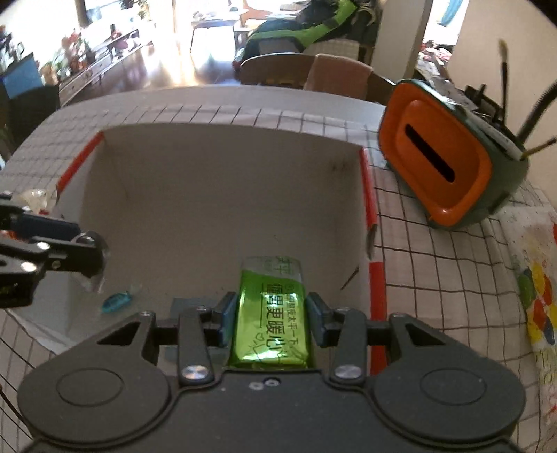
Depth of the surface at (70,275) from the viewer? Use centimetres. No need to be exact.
I'd say 21 cm.
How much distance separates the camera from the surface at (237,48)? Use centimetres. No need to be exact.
It's 281 cm away.
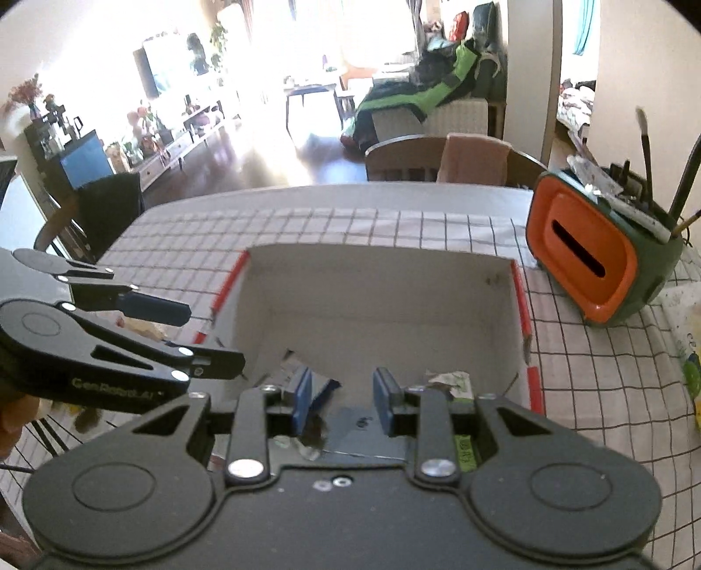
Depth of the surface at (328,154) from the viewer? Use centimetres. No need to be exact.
I'd say 268 cm.
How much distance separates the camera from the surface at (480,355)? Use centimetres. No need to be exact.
It's 33 cm away.
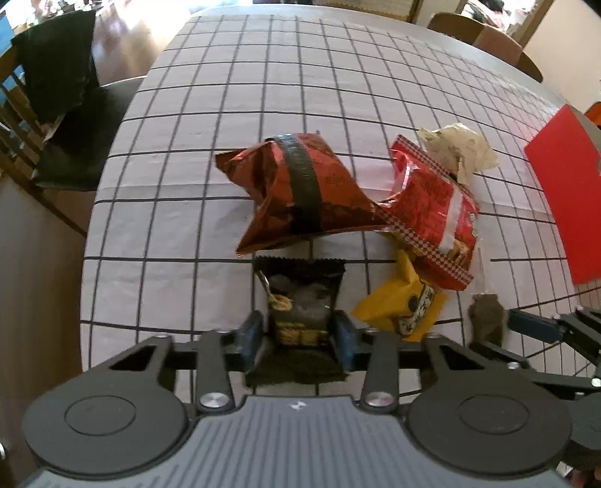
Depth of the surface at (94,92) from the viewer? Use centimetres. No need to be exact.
I'd say 64 cm.
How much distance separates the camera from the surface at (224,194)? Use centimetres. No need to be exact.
It's 21 cm away.
